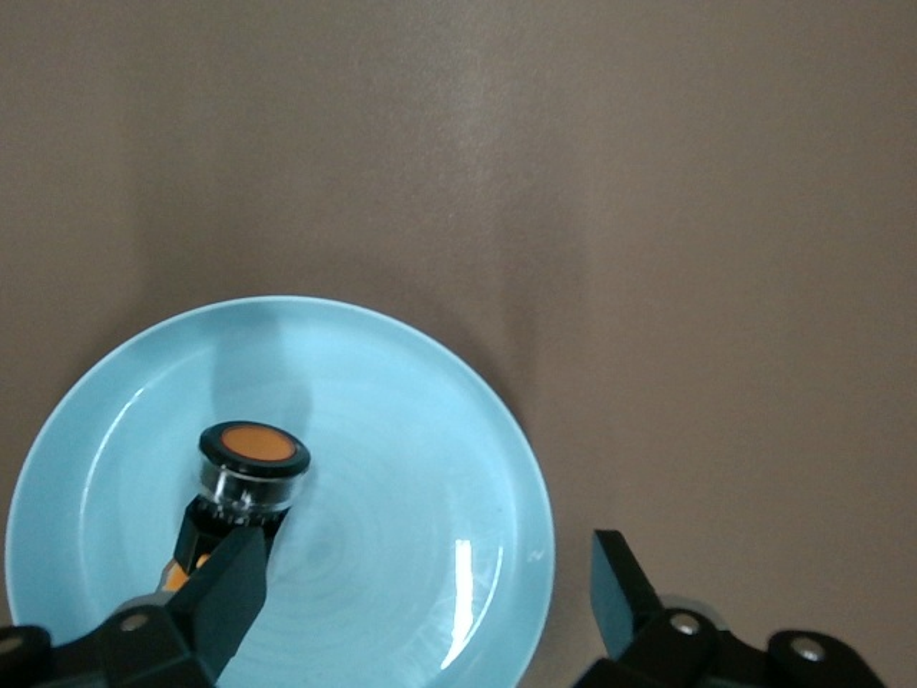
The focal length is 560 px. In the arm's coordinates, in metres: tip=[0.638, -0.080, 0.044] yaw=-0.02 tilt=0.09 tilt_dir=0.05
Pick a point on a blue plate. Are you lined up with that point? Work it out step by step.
Blue plate: pixel (411, 566)
Where the gripper would land: (425, 506)
Error right in the image: about -0.006 m
Error up in the image: about -0.024 m
Image right, in the arm's axes = (cos(yaw), sin(yaw)) = (cos(-0.02), sin(-0.02)) = (1.000, -0.020)
Image up, in the arm's axes = (-sin(yaw), cos(yaw)) = (0.020, 1.000)
Move = error right * image right + error up * image up = -0.006 * (1.000, -0.020) + (-0.024) * (0.020, 1.000) = (-0.006, -0.024) m
New position = tip + move = (0.638, -0.080) + (-0.006, -0.024) = (0.632, -0.104) m
Distance to move = sqrt((-0.006)^2 + (-0.024)^2) = 0.025 m
Lined up (within 0.02 m)? 0.025 >= 0.02, so no
